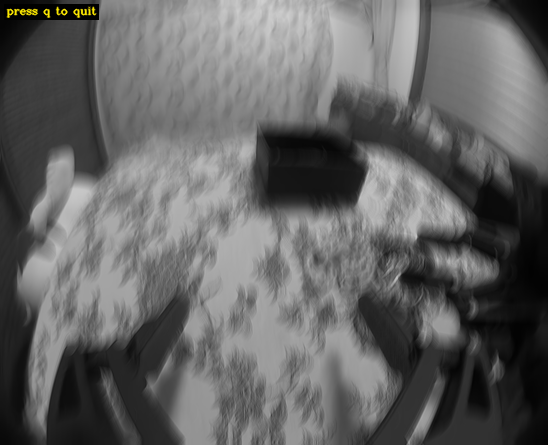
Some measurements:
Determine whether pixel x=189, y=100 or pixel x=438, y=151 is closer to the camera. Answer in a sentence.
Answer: Pixel x=438, y=151 is closer.
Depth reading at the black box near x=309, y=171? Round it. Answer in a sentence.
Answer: I'd estimate 23 cm.
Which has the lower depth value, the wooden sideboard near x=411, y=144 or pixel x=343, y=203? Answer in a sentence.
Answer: Pixel x=343, y=203 is the nearer one.
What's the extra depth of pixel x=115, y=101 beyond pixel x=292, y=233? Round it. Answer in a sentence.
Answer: It's 106 cm deeper.
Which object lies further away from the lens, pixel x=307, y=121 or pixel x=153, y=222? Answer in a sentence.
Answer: Pixel x=307, y=121 is further away.
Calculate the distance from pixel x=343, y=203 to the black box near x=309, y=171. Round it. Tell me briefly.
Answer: Looks like 7 cm.
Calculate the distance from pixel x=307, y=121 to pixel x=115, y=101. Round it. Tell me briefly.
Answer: roughly 202 cm
